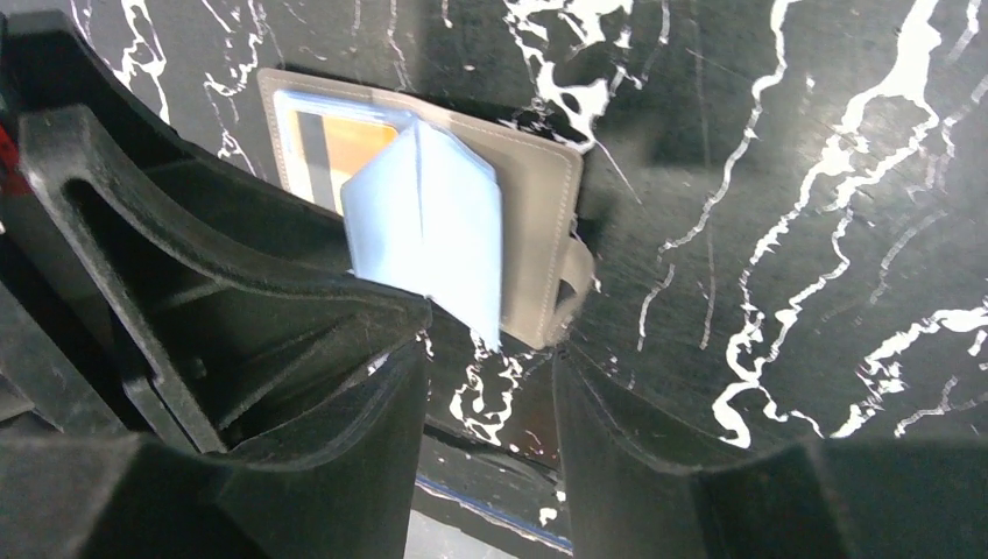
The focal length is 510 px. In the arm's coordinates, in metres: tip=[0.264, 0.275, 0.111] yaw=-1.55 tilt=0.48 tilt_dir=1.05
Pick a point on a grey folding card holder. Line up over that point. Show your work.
Grey folding card holder: at (536, 165)
Where the gripper would land: (568, 221)
Error right in the picture ≈ -0.015 m
Error up in the picture ≈ 0.022 m
Picture right, in the arm's axes = (cos(yaw), sin(yaw)) = (cos(-1.55), sin(-1.55)) = (0.021, -1.000)
Picture up, in the arm's axes = (-sin(yaw), cos(yaw)) = (1.000, 0.021)
Move = error right × picture right + error up × picture up = -0.015 × (0.021, -1.000) + 0.022 × (1.000, 0.021) = (0.022, 0.015) m
Target = tip + move = (0.264, 0.275) + (0.022, 0.015) = (0.286, 0.290) m
Distance to move = √(0.022² + 0.015²) = 0.027 m
Lined up to begin with (within 0.02 m)? 0.027 ≥ 0.02, so no
